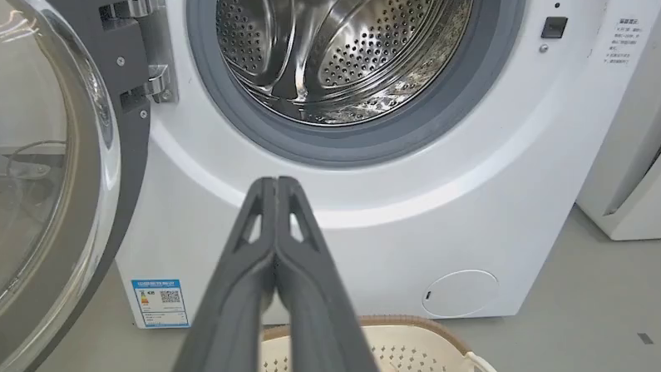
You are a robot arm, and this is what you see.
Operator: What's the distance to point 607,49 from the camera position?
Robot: 17.0 inches
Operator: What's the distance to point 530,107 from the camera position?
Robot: 19.1 inches
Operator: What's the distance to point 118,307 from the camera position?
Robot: 26.8 inches
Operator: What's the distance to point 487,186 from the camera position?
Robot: 20.6 inches
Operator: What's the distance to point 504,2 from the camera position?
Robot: 16.1 inches
